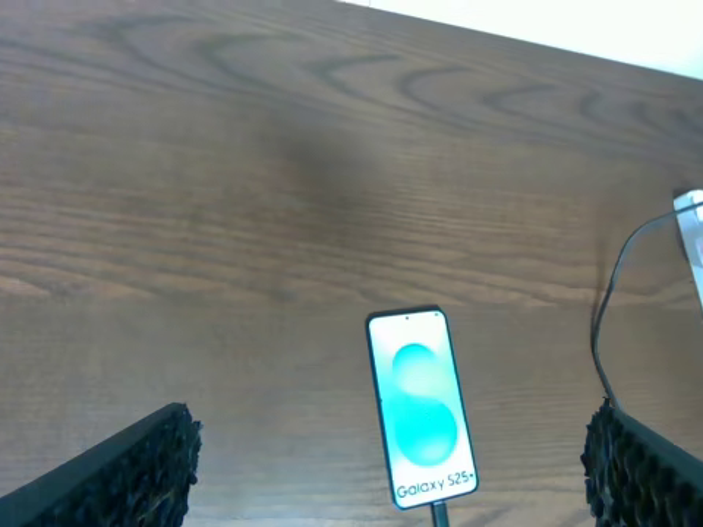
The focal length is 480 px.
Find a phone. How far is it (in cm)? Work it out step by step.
Position in the image: (419, 403)
Edges: (380, 413), (462, 398)
Span in the image = sqrt((462 - 380)^2 + (413 - 398)^2) = 83 px
Real span: about 7.5 cm
Depth = focal length * real span / span in the image = 480 * 7.5 / 83 = 43.4 cm
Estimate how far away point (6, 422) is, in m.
0.32
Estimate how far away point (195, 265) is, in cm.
39.2
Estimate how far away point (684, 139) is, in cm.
64.5
